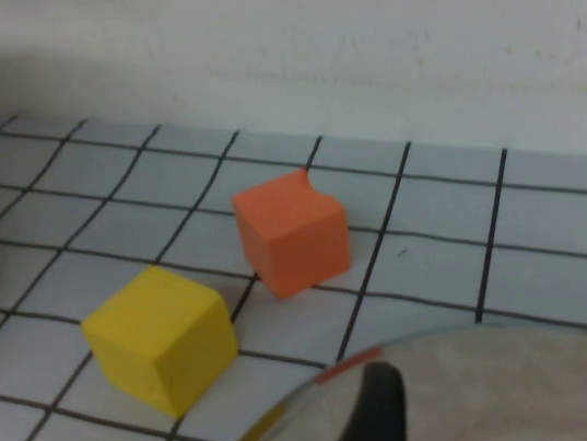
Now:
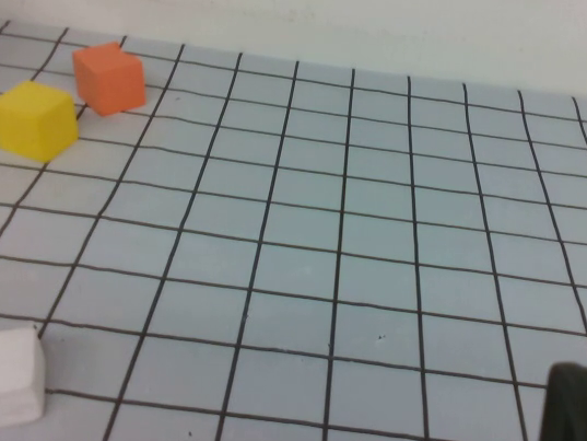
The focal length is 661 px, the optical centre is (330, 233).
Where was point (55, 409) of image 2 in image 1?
out of view
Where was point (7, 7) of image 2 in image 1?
[157, 107]
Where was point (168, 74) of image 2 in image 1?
[386, 205]
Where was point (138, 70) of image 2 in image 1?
[336, 223]
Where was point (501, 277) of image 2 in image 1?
out of view
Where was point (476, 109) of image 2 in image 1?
out of view
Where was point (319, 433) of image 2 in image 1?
out of view
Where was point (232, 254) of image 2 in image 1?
out of view
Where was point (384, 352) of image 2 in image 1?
out of view
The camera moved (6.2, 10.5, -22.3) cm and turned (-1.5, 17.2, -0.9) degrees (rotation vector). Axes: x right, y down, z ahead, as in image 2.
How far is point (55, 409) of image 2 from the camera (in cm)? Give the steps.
In image 1: out of view, so can't triangulate
Depth by eye ~ 30.7 cm
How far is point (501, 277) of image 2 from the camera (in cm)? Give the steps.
In image 1: out of view, so can't triangulate
Depth by eye ~ 41.6 cm
